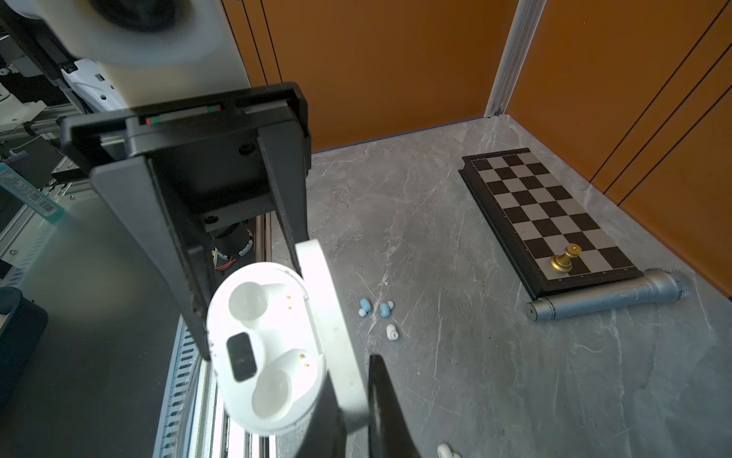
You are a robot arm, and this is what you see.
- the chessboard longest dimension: 31.6 cm
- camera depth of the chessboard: 46.5 cm
